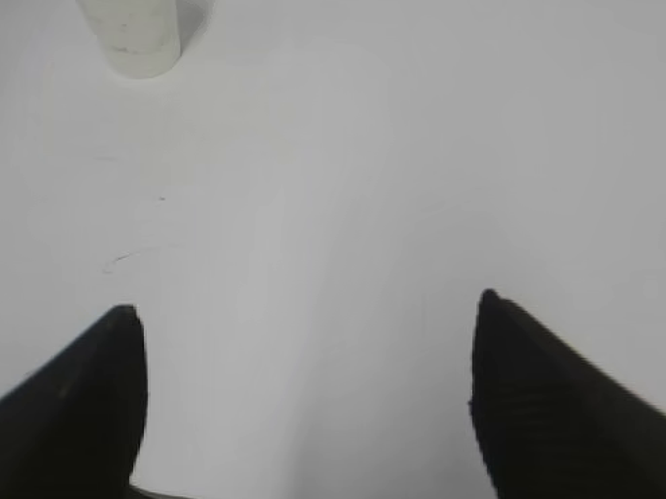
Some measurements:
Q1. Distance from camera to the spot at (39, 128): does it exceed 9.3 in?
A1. Yes.

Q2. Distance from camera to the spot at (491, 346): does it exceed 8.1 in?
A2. No.

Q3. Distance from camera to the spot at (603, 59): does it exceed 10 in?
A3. Yes.

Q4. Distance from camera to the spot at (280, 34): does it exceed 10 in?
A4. Yes.

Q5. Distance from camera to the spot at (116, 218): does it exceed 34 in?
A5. No.

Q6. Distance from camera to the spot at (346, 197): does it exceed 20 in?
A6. No.

